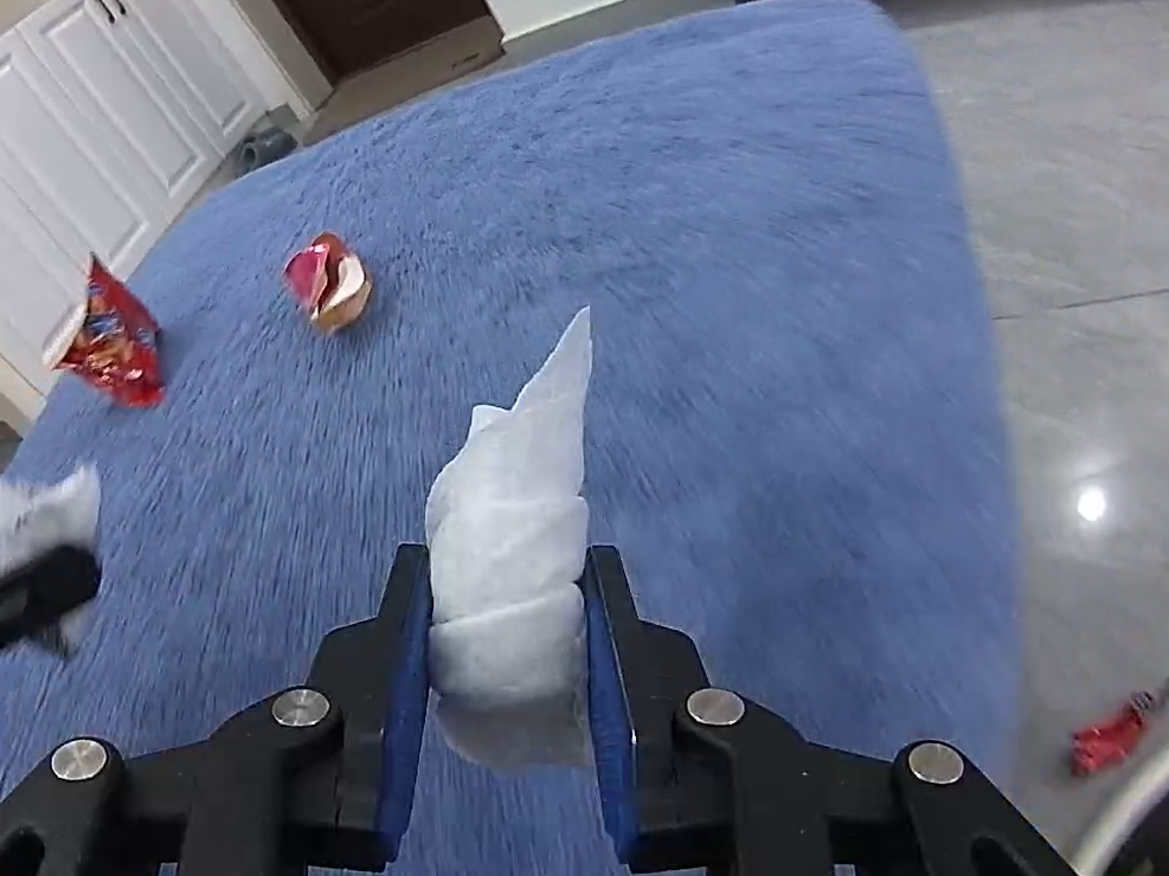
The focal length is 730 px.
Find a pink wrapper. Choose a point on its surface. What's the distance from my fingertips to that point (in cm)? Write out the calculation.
Where the fingertips would meet: pixel (512, 582), depth ~ 12.9 cm
Pink wrapper: pixel (328, 282), depth ~ 31.3 cm
Ahead = object depth - fingertip depth = 31.3 - 12.9 = 18.4 cm
Right of the fingertips ~ -7.9 cm
Down from the fingertips ~ -8.0 cm
Total distance = sqrt(ahead**2 + right**2 + down**2) = sqrt(18.4**2 + (-7.9)**2 + (-8.0)**2) = 21.6 cm
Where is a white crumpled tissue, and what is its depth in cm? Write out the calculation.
Pixel: (521, 498)
Opposite edges: (423, 539), (589, 539)
Size in the image = 589 - 423 = 166 px
True size ~ 2.6 cm
Depth = focal length * true size / size in the image = 730 * 2.6 / 166 = 11.4 cm
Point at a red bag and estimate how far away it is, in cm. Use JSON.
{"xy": [119, 345], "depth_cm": 38.3}
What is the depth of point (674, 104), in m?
0.316
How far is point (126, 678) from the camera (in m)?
0.233
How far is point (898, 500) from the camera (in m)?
0.149
